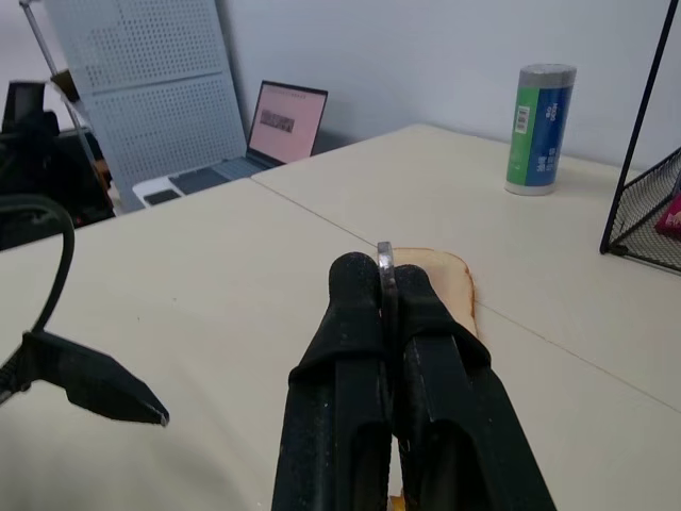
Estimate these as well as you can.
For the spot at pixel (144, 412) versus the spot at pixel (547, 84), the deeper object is the spot at pixel (547, 84).
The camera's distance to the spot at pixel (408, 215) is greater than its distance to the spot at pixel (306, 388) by 0.448 m.
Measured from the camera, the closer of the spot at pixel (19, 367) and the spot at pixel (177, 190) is the spot at pixel (19, 367).
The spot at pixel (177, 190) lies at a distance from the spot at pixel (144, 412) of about 1.070 m.
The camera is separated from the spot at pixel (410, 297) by 0.081 m.
